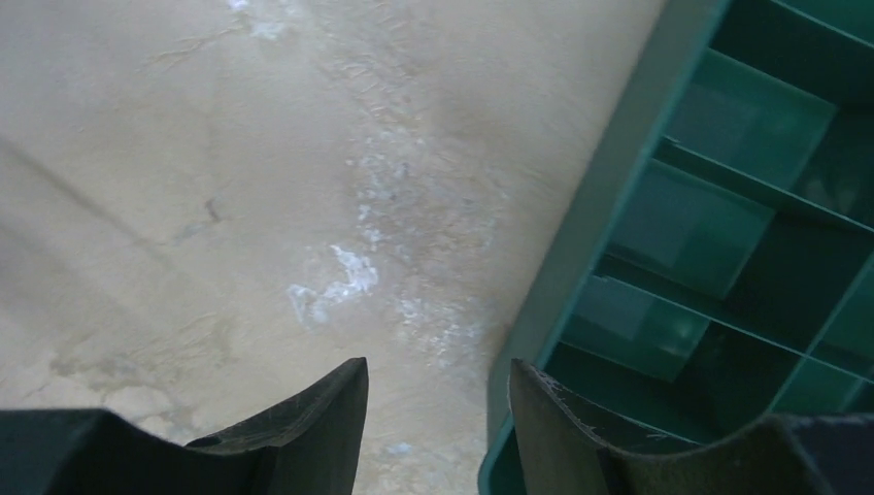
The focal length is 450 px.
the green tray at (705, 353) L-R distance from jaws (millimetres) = 155 right
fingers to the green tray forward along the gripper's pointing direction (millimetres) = 67
